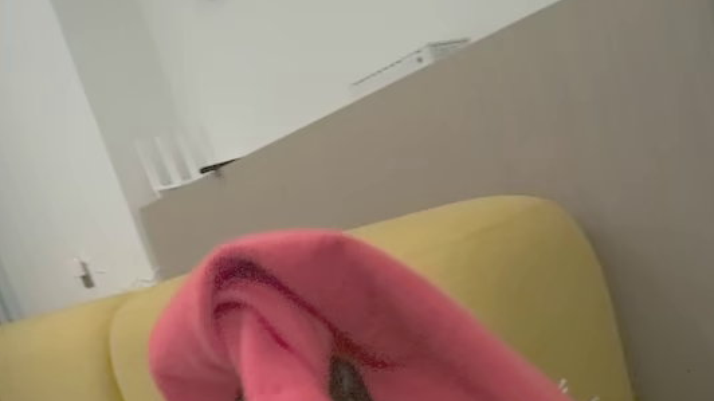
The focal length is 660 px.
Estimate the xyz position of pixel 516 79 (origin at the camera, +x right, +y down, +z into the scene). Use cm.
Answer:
(22.5, -16.7, 100.5)

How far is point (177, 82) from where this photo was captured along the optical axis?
6.671 feet

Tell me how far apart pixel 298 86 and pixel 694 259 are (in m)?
1.054

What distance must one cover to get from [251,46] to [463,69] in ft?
2.809

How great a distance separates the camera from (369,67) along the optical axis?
151.5 centimetres

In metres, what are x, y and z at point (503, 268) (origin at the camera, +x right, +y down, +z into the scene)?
(0.173, 0.083, 0.792)

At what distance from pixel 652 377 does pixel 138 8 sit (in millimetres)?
1772

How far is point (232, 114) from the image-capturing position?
188.5 cm

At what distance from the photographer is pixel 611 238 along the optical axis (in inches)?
37.40

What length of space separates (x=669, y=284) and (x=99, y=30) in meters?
1.686

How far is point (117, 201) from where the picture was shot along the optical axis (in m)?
1.921

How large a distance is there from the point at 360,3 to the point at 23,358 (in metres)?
1.489

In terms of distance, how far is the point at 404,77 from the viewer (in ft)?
3.754

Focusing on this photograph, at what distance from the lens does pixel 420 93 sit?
112.5 cm

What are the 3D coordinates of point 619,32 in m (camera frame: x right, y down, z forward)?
(0.326, -0.205, 0.899)

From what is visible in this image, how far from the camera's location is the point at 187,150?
198.2 cm

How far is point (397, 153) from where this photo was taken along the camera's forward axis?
3.875ft

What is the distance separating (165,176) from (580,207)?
1.325m
